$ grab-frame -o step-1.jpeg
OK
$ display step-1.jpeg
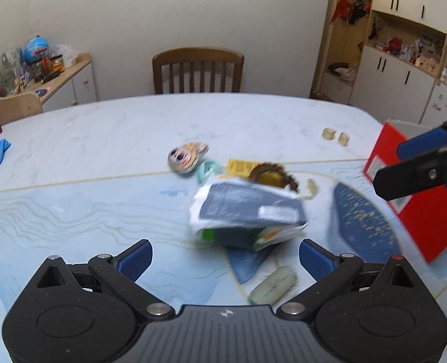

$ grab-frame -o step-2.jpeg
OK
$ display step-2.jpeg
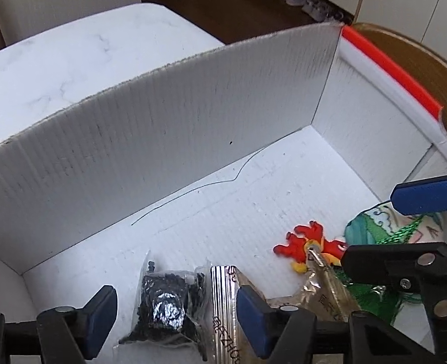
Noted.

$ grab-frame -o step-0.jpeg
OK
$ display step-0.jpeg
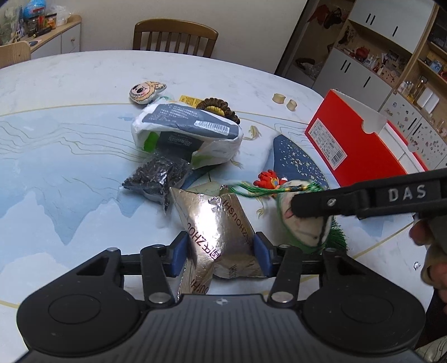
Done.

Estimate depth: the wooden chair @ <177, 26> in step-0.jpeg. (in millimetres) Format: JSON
{"result_mm": 849}
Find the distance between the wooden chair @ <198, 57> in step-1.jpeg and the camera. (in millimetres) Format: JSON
{"result_mm": 1004}
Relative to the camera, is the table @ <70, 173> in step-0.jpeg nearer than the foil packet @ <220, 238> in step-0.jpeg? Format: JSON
{"result": false}
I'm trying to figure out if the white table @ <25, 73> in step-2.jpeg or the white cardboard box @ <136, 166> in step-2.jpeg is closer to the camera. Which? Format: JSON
{"result": "white cardboard box"}
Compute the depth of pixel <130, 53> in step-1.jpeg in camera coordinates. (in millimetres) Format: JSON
{"result_mm": 960}
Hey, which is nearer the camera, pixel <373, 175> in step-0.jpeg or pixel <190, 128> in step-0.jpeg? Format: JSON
{"result": "pixel <190, 128> in step-0.jpeg"}
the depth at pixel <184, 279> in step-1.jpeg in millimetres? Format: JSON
{"result_mm": 206}
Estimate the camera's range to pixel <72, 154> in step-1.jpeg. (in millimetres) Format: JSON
{"result_mm": 342}
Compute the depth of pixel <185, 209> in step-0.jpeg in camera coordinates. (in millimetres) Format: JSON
{"result_mm": 142}
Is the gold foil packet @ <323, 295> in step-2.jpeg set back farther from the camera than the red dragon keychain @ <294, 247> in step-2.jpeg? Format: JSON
{"result": false}
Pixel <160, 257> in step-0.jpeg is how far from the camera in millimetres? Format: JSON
{"result_mm": 98}
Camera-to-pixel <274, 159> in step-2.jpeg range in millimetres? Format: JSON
{"result_mm": 273}
